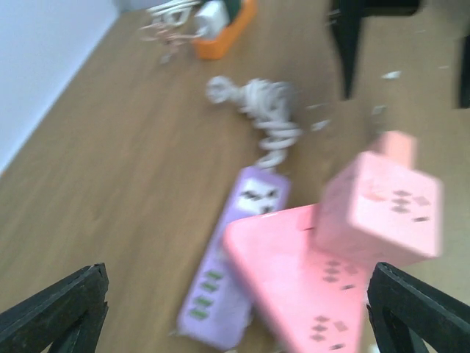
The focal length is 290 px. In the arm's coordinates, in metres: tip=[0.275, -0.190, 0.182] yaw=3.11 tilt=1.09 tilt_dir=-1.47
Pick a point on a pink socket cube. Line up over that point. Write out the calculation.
Pink socket cube: at (379, 213)
Going straight down, the gripper lands at: (283, 336)
Error right in the picture ~ 0.071 m
Error up in the picture ~ 0.058 m
Picture right, in the arm's axes = (cos(yaw), sin(yaw)) = (cos(3.11), sin(3.11)) = (-1.000, 0.032)
Picture up, in the arm's axes = (-sin(yaw), cos(yaw)) = (-0.032, -1.000)
Move = error right * picture right + error up * picture up = 0.071 * (-1.000, 0.032) + 0.058 * (-0.032, -1.000) = (-0.073, -0.056) m
Target = tip + move = (0.275, -0.190) + (-0.073, -0.056) = (0.202, -0.246) m
Distance to move = sqrt((-0.073)**2 + (-0.056)**2) = 0.092 m
Lined up already (within 0.02 m)? 0.092 >= 0.02, so no
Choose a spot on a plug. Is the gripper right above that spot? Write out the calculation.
Plug: at (211, 18)
Going straight down, the gripper lands at: (283, 336)
Error right in the picture ~ -0.063 m
Error up in the picture ~ 0.430 m
Picture right, in the arm's axes = (cos(yaw), sin(yaw)) = (cos(3.11), sin(3.11)) = (-1.000, 0.032)
Picture up, in the arm's axes = (-sin(yaw), cos(yaw)) = (-0.032, -1.000)
Move = error right * picture right + error up * picture up = -0.063 * (-1.000, 0.032) + 0.430 * (-0.032, -1.000) = (0.049, -0.432) m
Target = tip + move = (0.275, -0.190) + (0.049, -0.432) = (0.324, -0.622) m
Distance to move = sqrt(0.049**2 + (-0.432)**2) = 0.435 m
Lined up (within 0.02 m)? 0.435 >= 0.02, so no
